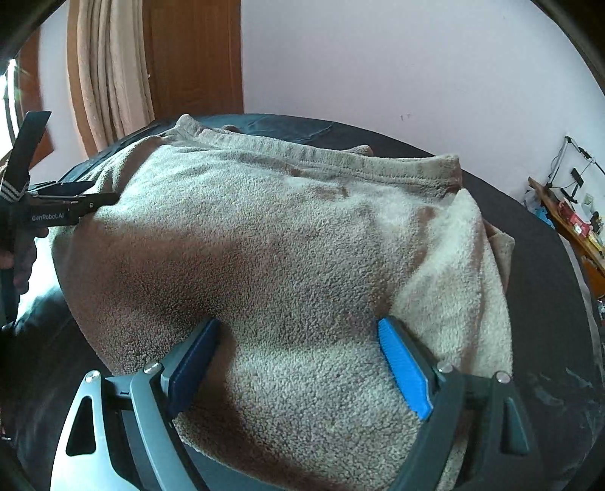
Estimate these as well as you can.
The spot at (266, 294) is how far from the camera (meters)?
0.121 meters

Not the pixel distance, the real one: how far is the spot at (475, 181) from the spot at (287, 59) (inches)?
61.6 inches

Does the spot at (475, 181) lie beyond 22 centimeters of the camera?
yes

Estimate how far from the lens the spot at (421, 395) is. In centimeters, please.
6.1 centimeters

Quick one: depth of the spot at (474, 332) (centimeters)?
8.7 centimeters

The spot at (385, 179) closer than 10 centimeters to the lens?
no

